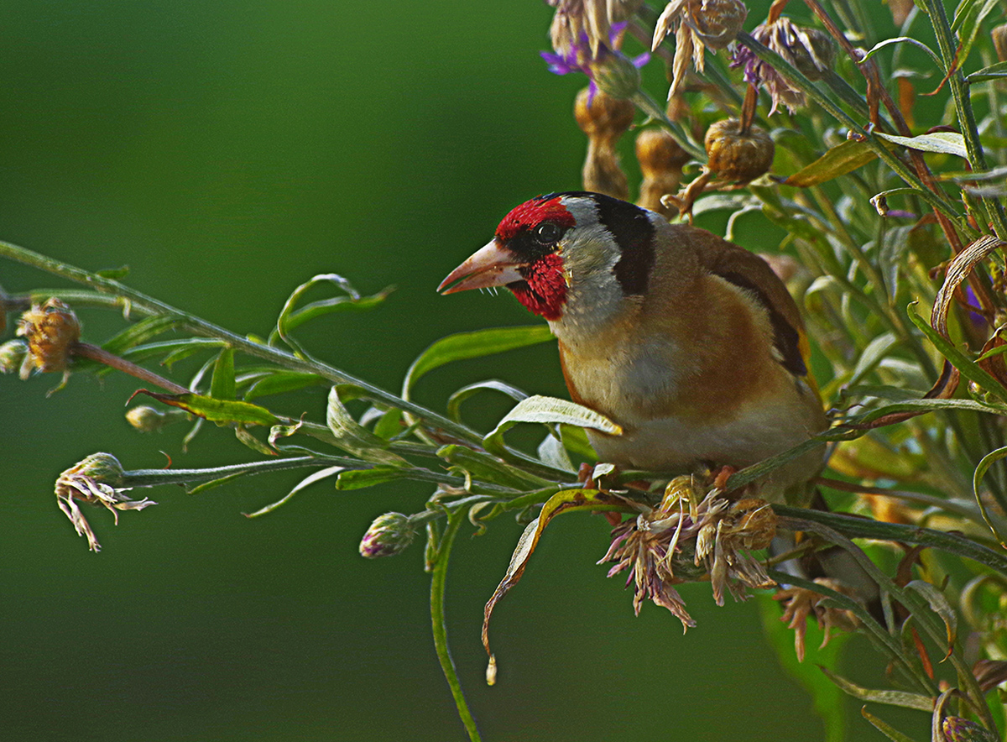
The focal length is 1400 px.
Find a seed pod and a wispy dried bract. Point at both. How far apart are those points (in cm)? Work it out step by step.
Seed pod: pixel (603, 141), depth ≈ 33.6 cm
Wispy dried bract: pixel (691, 546), depth ≈ 25.9 cm
Offset in the image plane ≈ 8.8 cm
Depth offset = 33.6 - 25.9 = 7.7 cm
Distance = √(offset in the image plane² + depth offset²) = √(8.8² + 7.7²) = 11.7 cm
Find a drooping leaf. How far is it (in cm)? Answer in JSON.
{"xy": [533, 541], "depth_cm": 25.1}
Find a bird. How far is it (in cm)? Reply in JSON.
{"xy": [661, 337], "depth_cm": 31.7}
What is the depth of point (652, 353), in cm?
31.6
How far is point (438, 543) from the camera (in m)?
0.286
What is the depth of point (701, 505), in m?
0.256
